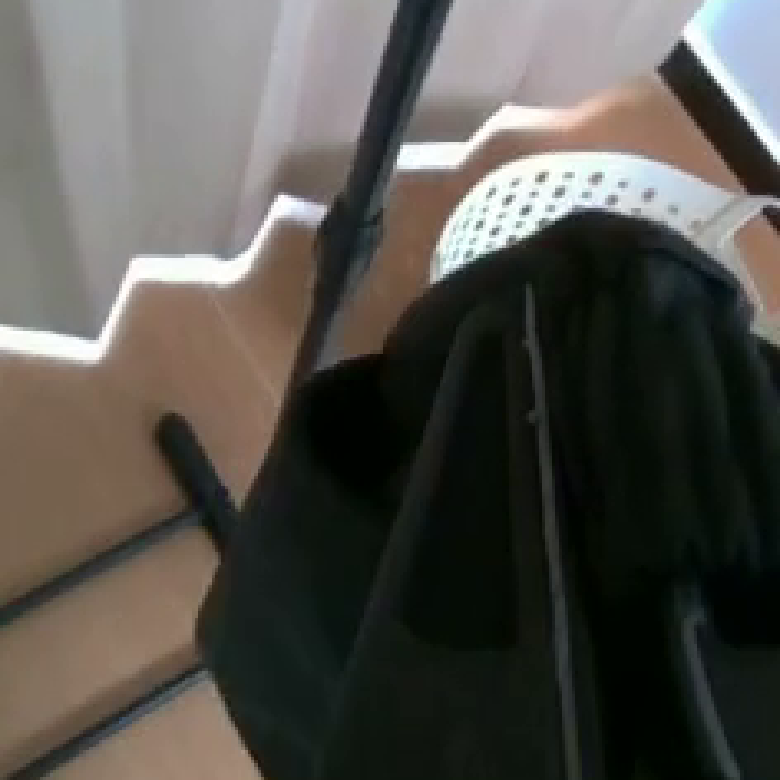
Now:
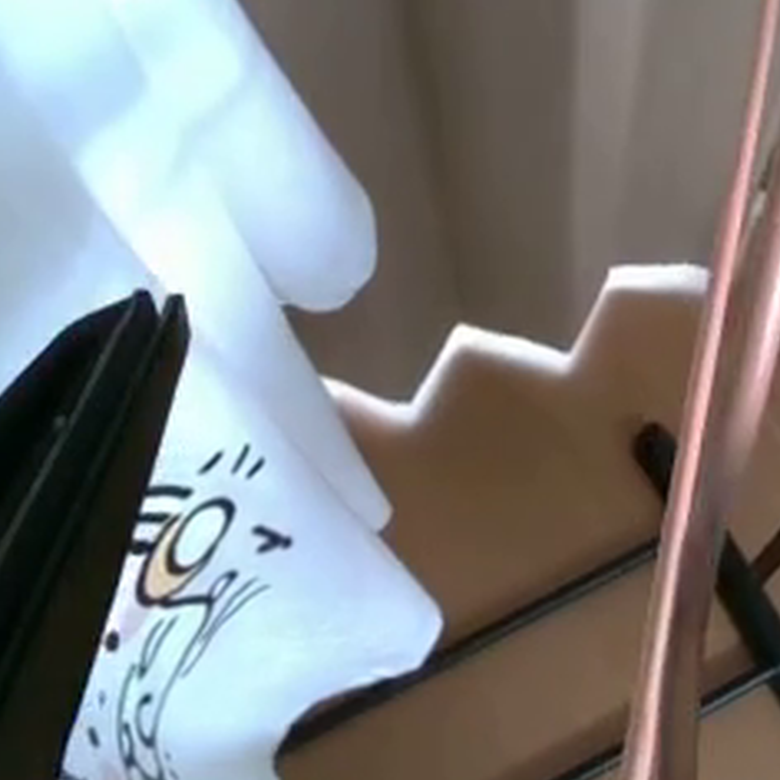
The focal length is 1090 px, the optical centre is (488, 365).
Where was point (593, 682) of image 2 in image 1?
[109, 651]
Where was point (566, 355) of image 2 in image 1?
[96, 346]
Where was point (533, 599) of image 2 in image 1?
[53, 580]
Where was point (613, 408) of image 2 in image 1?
[141, 396]
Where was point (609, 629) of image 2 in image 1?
[125, 604]
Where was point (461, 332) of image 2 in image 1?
out of view
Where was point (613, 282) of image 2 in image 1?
[134, 274]
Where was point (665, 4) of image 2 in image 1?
[156, 38]
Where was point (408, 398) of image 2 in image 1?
out of view
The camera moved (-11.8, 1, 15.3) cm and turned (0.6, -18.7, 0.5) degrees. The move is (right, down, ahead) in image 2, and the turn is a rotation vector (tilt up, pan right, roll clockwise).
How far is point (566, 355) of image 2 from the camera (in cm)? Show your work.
In image 1: (96, 346)
Lens distortion: small
Corrected for the turn = (96, 346) rotated by (-0.6, 18.7, -0.5) degrees = (467, 360)
Parallax in x = 467 - 566 = -99 px
Pixels from centre = 467 - 488 = -21 px
Depth = (focal length × move right - pixels from centre × move ahead) / parallax = (1090 × (-11.8) - (-21) × 15.3) / (-99) = (-12862 - (-321.3)) / (-99) = -12540.7 / (-99) = 126.7 cm
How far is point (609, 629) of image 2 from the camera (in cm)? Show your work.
In image 1: (125, 604)
Lens distortion: small
Corrected for the turn = (125, 604) rotated by (-0.6, 18.7, -0.5) degrees = (495, 605)
Parallax in x = 495 - 609 = -114 px
Pixels from centre = 495 - 488 = 7 px
Depth = (focal length × move right - pixels from centre × move ahead) / parallax = (1090 × (-11.8) - 7 × 15.3) / (-114) = (-12862 - 107.1) / (-114) = -12969.1 / (-114) = 113.8 cm
